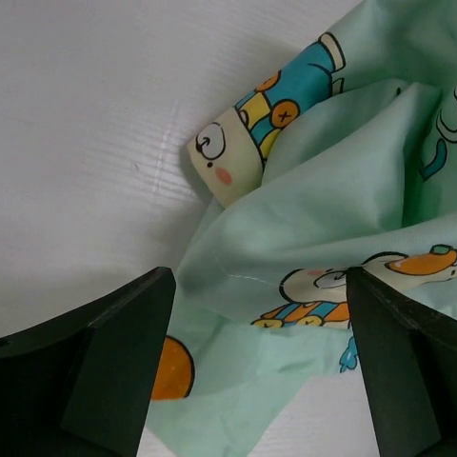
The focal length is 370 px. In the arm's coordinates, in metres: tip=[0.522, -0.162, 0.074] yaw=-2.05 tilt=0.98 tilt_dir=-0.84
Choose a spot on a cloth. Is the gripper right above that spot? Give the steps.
Cloth: pixel (365, 190)
Spot straight below the gripper: (257, 274)
Error right in the image ≈ 0.028 m
Error up in the image ≈ 0.031 m
Image right, in the arm's axes = (cos(yaw), sin(yaw)) = (cos(-2.05), sin(-2.05)) = (-0.461, -0.887)
Image up, in the arm's axes = (-sin(yaw), cos(yaw)) = (0.887, -0.461)
Move = error right × image right + error up × image up = 0.028 × (-0.461, -0.887) + 0.031 × (0.887, -0.461) = (0.015, -0.039) m
New position = tip + move = (0.522, -0.162) + (0.015, -0.039) = (0.537, -0.201) m
Distance to move = √(0.015² + (-0.039)²) = 0.042 m
Lined up (within 0.02 m)? 0.042 ≥ 0.02, so no
